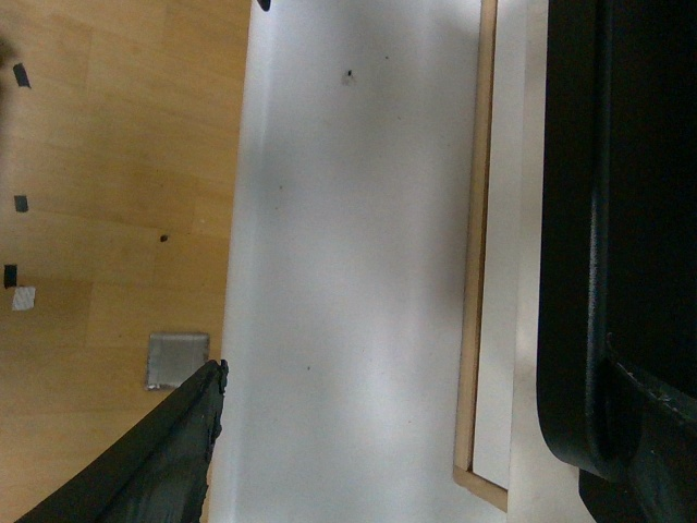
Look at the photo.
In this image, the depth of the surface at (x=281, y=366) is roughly 24.9 centimeters.
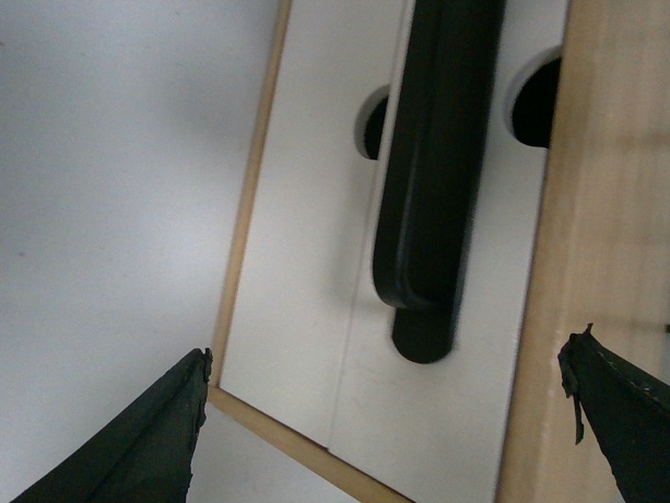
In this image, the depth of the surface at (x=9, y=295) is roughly 21.5 centimeters.
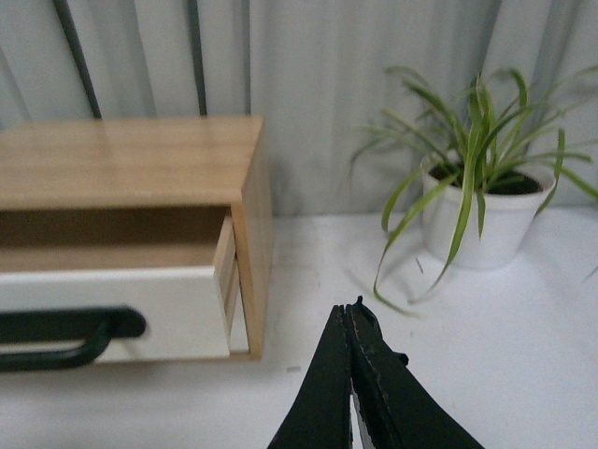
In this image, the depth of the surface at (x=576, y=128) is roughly 59.6 centimeters.
